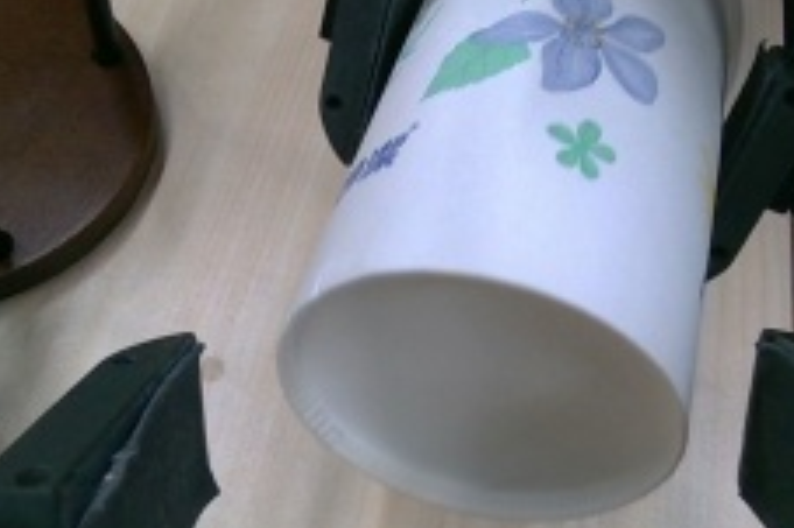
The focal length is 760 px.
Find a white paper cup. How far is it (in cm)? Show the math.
Location: (487, 347)
Edges: (348, 181), (708, 228)
Apparent size = √((708 - 348)² + (228 - 181)²) = 363 px
Physical size ≈ 4.7 cm
Distance = focal length · physical size / apparent size = 760 · 4.7 / 363 = 9.8 cm
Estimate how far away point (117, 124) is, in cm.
19.9
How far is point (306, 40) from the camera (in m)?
0.234
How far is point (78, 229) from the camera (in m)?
0.185
